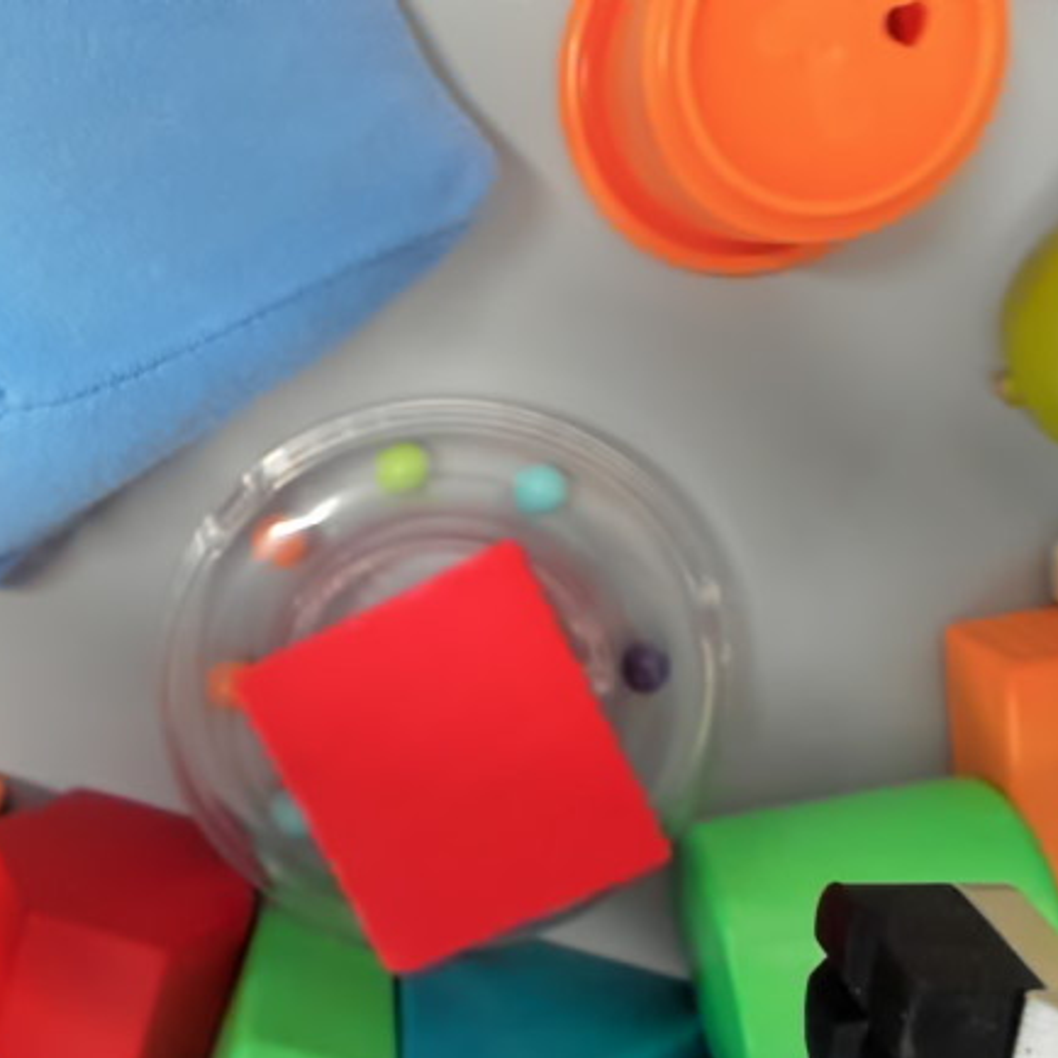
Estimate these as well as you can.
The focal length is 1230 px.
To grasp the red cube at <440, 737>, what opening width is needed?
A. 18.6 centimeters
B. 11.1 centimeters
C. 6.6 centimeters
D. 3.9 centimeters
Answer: D.
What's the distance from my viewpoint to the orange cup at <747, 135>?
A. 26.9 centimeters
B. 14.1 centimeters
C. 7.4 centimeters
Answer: B.
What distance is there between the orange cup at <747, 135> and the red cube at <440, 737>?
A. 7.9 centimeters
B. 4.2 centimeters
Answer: A.
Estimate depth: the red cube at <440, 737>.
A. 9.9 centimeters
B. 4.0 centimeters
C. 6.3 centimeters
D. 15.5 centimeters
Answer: D.
